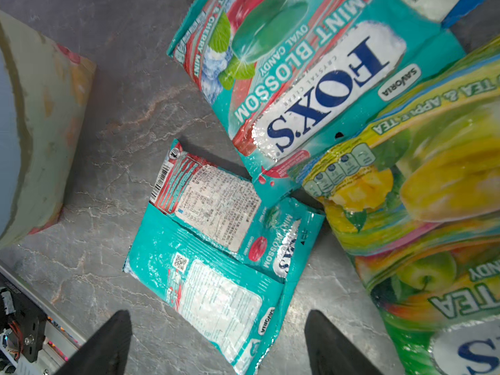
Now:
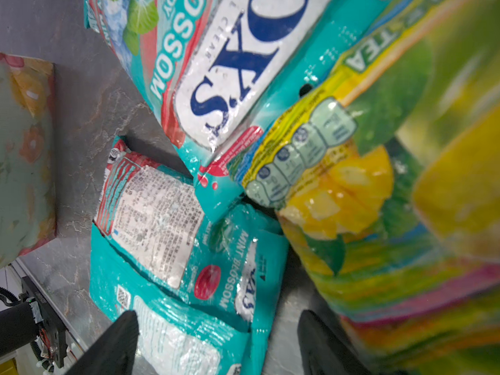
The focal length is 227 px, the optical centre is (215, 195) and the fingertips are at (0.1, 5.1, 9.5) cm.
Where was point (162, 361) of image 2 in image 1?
[210, 311]
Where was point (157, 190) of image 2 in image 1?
[222, 182]
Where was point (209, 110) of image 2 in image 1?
[280, 135]
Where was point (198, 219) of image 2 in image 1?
[256, 205]
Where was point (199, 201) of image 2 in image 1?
[257, 193]
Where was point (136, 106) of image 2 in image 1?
[193, 119]
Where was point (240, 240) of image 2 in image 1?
[285, 221]
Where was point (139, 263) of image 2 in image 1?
[202, 234]
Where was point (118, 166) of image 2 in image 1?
[183, 162]
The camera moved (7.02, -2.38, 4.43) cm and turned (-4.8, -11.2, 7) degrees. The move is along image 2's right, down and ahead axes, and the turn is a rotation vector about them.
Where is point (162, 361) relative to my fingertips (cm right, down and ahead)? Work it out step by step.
Same point in image 1: (210, 311)
Lens distortion: small
With the camera's turn undone = (210, 311) rotated by (4.8, 11.2, -7) degrees = (267, 287)
Disparity in x = 267 - 162 = 105 px
Pixels from centre = 267 - 215 = 52 px
Depth = (focal length · move right - pixels from centre · move ahead) / disparity = (227 · 7.02 - 52 · 4.43) / 105 = (1593.54 - 230.36) / 105 = 1363.18 / 105 = 13.0 cm
Right of the camera ≈ -3.0 cm
Down from the camera ≈ 8.9 cm
From the fingertips = (right, down, depth) - fingertips = (-3.0, 8.9, 13.0) - (0.1, 5.1, 9.5) = (-3.1, 3.8, 3.5) cm
If I closed now, would that point be between the fingertips? no
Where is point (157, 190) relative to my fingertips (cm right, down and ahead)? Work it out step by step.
Same point in image 1: (222, 182)
Lens distortion: small
With the camera's turn undone = (222, 182) rotated by (4.8, 11.2, -7) degrees = (265, 159)
Disparity in x = 265 - 157 = 108 px
Pixels from centre = 265 - 215 = 50 px
Depth = (focal length · move right - pixels from centre · move ahead) / disparity = (227 · 7.02 - 50 · 4.43) / 108 = (1593.54 - 221.5) / 108 = 1372.04 / 108 = 12.7 cm
Right of the camera = (x - centre x) · depth / focal length = (157 - 215) · 12.7 / 227 = -3.2 cm
Down from the camera = (y - centre y) · depth / focal length = (190 - 195) · 12.7 / 227 = -0.3 cm
From the fingertips = (right, down, depth) - fingertips = (-3.2, -0.3, 12.7) - (0.1, 5.1, 9.5) = (-3.3, -5.4, 3.2) cm
If I closed now, would that point be between the fingertips? no
